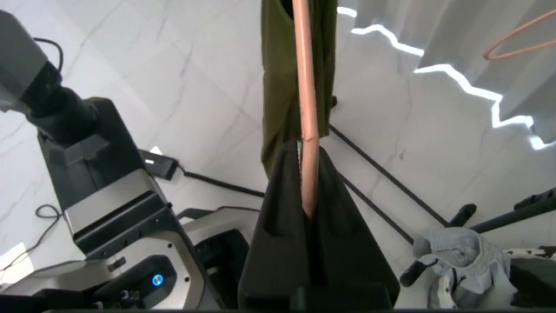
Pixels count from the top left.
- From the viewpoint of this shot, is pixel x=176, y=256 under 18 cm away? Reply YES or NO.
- NO
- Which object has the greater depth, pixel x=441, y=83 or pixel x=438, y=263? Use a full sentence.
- Of the two, pixel x=441, y=83 and pixel x=438, y=263, the farther is pixel x=441, y=83.
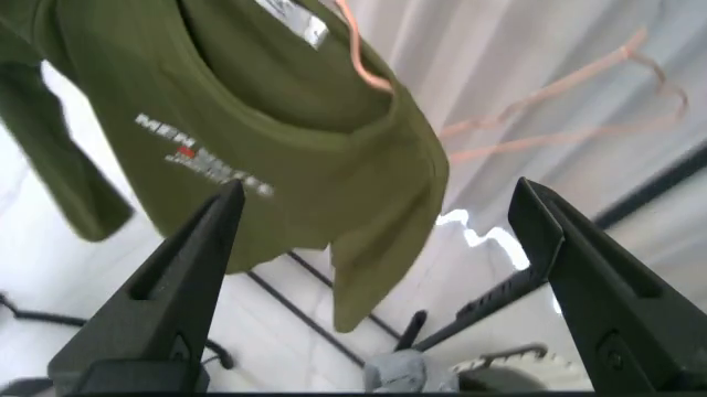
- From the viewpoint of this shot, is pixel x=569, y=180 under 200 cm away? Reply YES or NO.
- YES
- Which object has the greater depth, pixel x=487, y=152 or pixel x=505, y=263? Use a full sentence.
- Of the two, pixel x=487, y=152 and pixel x=505, y=263, the farther is pixel x=505, y=263.
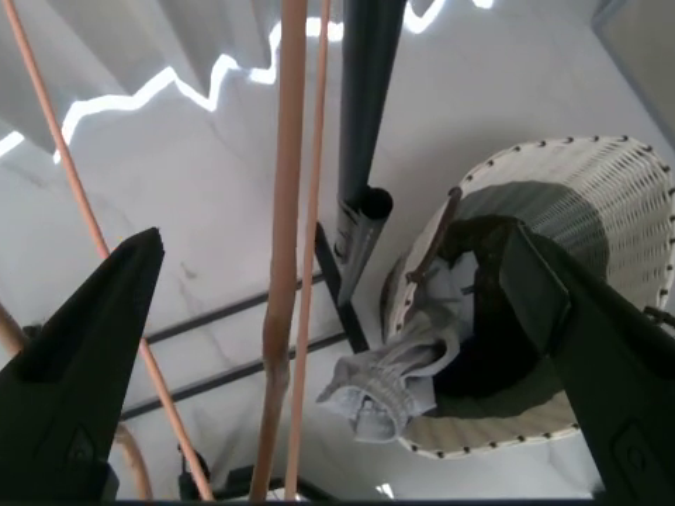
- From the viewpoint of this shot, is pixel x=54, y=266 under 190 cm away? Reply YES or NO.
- YES
